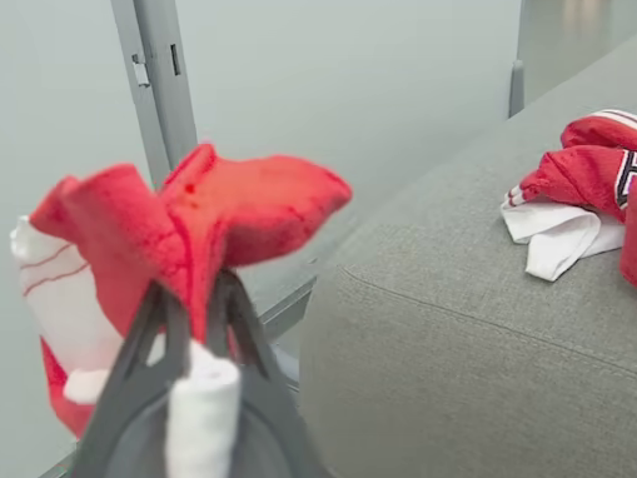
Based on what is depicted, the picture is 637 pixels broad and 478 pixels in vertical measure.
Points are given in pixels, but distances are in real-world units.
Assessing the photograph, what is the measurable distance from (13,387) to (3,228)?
0.172 metres

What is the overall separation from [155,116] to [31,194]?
0.174 meters

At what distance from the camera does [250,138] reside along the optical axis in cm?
78.9

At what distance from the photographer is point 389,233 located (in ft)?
1.799

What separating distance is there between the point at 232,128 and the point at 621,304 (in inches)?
18.51

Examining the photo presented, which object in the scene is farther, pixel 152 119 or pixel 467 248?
pixel 152 119

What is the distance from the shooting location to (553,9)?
274.9 centimetres

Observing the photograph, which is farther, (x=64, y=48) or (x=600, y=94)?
(x=600, y=94)

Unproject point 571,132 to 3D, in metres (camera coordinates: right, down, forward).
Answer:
(0.198, -0.085, 0.551)

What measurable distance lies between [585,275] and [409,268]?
0.381 feet

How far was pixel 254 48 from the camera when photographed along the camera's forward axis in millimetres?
755

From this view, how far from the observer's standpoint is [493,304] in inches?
18.20

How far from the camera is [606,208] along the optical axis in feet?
1.573

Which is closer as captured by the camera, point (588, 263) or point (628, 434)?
point (628, 434)

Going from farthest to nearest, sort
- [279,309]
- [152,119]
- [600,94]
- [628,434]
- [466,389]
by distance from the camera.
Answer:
[279,309] → [600,94] → [152,119] → [466,389] → [628,434]

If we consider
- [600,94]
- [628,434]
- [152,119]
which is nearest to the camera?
[628,434]

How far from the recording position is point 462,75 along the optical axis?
119.5cm

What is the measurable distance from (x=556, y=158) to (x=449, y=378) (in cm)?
18.0

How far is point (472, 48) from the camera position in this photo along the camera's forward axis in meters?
1.199

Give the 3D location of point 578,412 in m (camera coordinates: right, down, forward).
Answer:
(0.156, 0.107, 0.414)

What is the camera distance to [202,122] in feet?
2.347

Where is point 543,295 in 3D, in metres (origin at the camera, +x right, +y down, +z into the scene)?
(0.148, 0.039, 0.455)

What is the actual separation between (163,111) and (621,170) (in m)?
0.434
